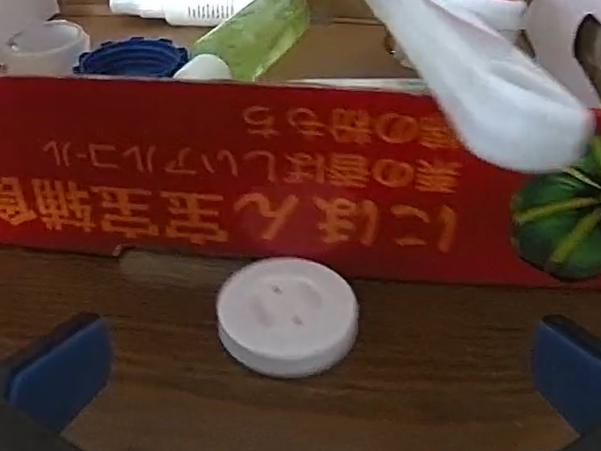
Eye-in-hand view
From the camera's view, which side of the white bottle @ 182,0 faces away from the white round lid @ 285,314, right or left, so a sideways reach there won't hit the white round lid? Left.
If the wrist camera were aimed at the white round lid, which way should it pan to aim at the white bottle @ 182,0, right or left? Left.
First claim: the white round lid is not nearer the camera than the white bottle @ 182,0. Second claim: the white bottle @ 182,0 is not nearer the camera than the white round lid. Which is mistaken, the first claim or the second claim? The first claim.
